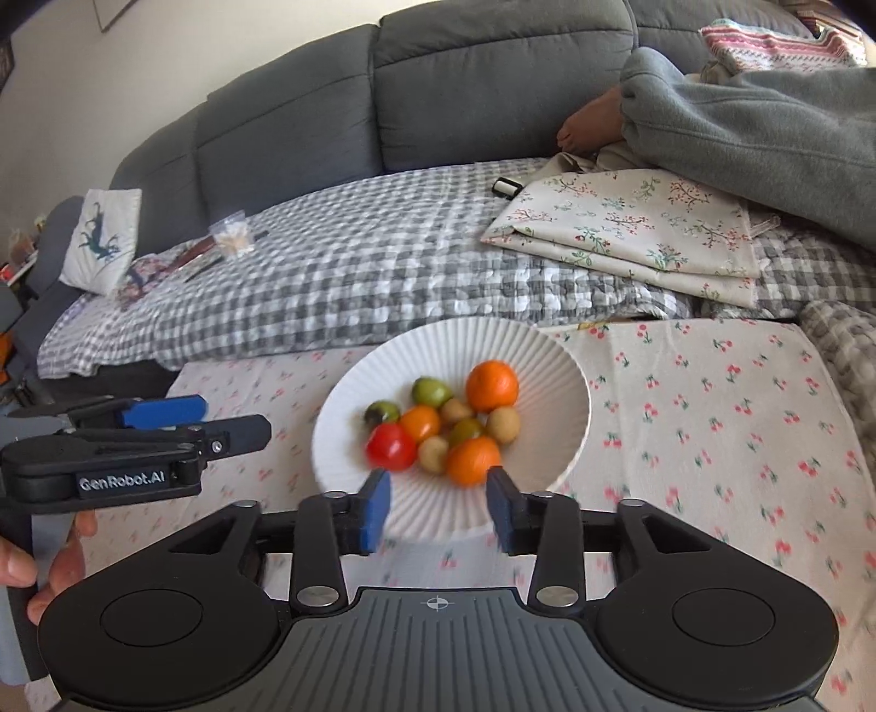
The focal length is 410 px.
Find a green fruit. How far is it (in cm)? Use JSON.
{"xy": [430, 391], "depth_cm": 33.5}
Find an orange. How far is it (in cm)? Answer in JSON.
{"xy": [491, 386], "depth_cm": 30.5}
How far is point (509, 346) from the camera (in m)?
0.351
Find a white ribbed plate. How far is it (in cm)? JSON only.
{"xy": [430, 510], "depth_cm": 26.3}
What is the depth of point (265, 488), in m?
0.346
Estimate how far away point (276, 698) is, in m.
0.035
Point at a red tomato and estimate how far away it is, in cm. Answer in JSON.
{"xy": [390, 448], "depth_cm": 29.0}
